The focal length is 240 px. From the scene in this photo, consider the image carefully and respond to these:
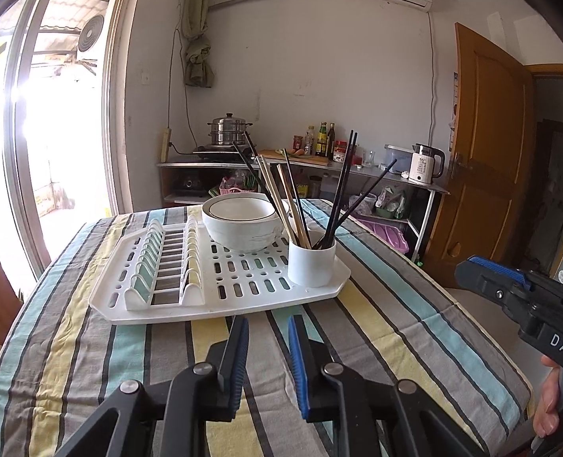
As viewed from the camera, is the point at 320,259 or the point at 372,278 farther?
the point at 372,278

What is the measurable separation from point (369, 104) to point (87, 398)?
1937mm

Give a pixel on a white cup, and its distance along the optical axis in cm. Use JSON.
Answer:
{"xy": [312, 262], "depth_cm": 32.4}

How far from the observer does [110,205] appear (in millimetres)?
1240

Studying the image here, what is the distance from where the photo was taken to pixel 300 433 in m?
0.155

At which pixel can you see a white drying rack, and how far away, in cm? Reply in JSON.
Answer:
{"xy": [163, 305], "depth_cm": 27.4}

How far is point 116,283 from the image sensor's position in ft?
0.994

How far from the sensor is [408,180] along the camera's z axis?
1.295m

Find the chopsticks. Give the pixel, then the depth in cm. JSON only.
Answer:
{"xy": [293, 210], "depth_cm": 36.2}

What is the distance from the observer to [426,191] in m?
1.411

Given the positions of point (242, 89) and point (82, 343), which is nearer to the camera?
point (82, 343)

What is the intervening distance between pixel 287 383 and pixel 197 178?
157.7cm

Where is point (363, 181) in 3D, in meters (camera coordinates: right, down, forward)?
(0.617, -0.364, 1.743)

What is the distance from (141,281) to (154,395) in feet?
0.905

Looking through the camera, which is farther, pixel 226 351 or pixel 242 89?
pixel 242 89

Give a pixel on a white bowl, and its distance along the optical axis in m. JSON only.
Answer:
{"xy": [242, 224], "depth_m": 0.363}

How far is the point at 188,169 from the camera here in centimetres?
158.1

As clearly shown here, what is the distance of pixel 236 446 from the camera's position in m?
0.138

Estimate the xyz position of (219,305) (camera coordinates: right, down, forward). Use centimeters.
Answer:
(-7.9, 9.7, 29.1)

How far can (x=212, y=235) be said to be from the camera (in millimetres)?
394

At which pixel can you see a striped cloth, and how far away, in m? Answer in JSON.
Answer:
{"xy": [392, 311], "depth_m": 0.316}

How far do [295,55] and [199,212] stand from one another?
156.9 centimetres
